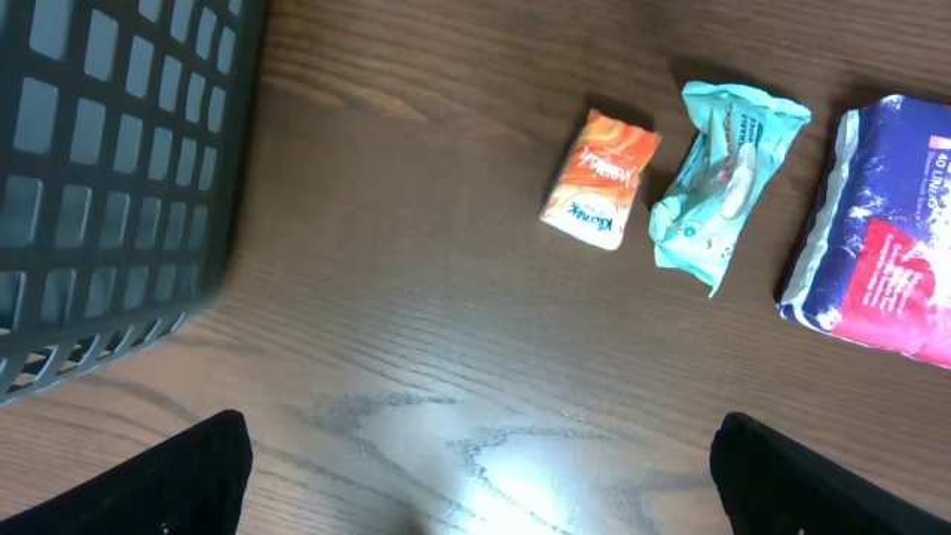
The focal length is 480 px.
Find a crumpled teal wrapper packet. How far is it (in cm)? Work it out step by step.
Location: (727, 177)
Endpoints: (658, 266), (755, 88)
Span in pixels = sqrt((755 - 658)^2 + (266 - 88)^2) = 203 px
Physical span: about 11.8 cm
Distance from the camera = focal length * physical span / span in pixels = 480 * 11.8 / 203 = 27.9 cm
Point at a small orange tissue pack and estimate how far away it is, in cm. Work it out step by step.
Location: (602, 177)
Endpoints: (577, 237), (621, 121)
Span in pixels = sqrt((621 - 577)^2 + (237 - 121)^2) = 124 px
Physical span: about 7.4 cm
Distance from the camera = focal length * physical span / span in pixels = 480 * 7.4 / 124 = 28.6 cm
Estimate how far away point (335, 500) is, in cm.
34.0
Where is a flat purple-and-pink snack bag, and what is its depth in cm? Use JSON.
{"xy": [877, 229], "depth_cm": 24.9}
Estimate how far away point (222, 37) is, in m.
0.277
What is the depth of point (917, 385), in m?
0.302
